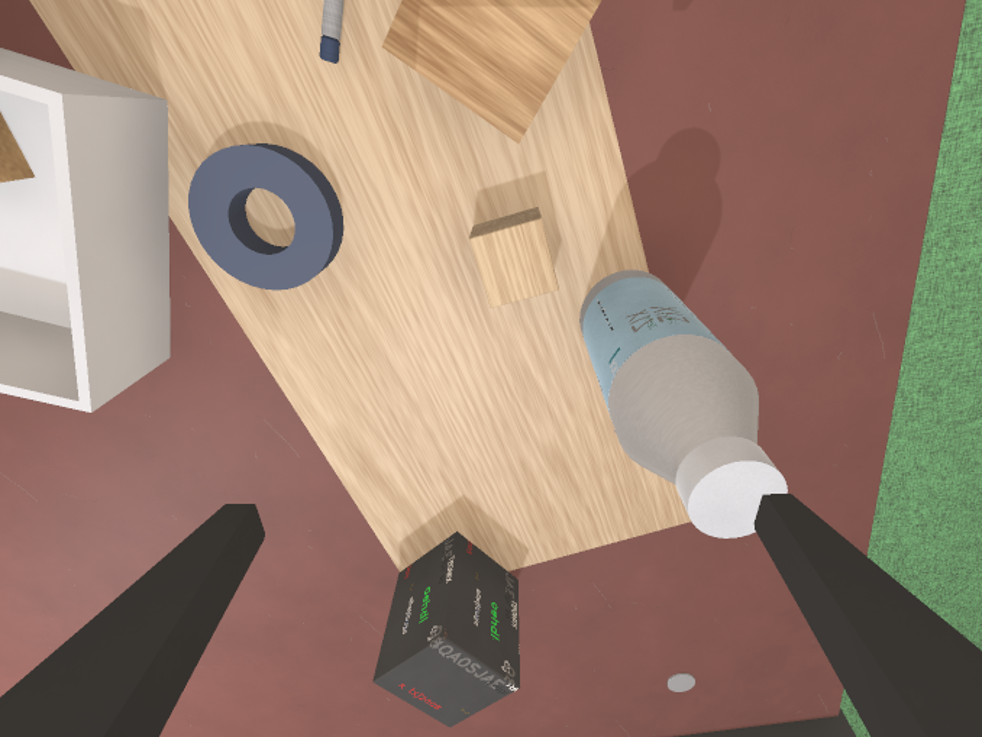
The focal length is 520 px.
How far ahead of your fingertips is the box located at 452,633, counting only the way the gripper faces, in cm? 12.2 centimeters
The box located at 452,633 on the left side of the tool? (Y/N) Y
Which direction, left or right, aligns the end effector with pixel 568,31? right
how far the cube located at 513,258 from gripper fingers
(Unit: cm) 17.6 centimeters
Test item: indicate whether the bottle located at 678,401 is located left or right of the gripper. right
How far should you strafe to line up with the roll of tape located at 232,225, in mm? left by 138 millimeters
